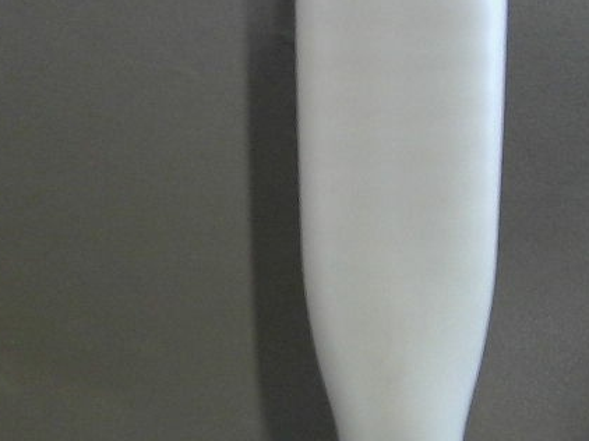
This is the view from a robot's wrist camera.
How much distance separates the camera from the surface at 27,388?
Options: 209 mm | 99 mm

209 mm

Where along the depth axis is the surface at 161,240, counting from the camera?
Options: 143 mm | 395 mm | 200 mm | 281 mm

200 mm

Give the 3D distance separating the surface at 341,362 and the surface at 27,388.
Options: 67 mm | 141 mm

141 mm

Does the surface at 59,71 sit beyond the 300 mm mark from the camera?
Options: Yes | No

No

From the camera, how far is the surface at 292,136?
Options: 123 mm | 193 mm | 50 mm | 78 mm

193 mm

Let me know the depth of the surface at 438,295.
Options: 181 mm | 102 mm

102 mm

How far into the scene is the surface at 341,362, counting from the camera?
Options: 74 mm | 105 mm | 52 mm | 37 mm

105 mm

